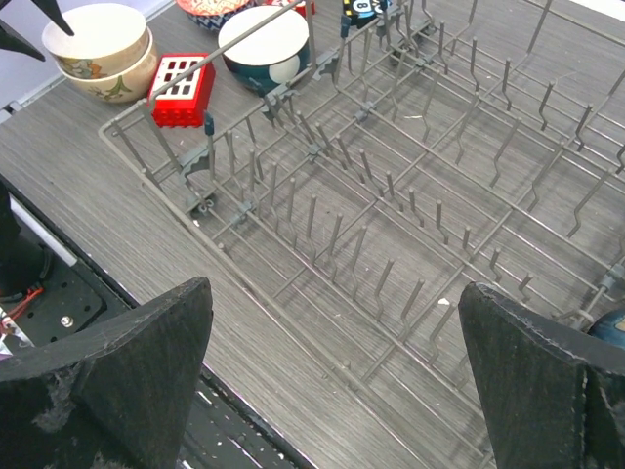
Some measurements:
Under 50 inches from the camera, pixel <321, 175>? Yes.
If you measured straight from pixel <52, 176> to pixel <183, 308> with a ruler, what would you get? 19.8 inches.
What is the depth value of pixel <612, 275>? 14.4 inches.
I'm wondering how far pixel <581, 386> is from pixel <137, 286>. 17.6 inches.
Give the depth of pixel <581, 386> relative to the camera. 2.8 inches.
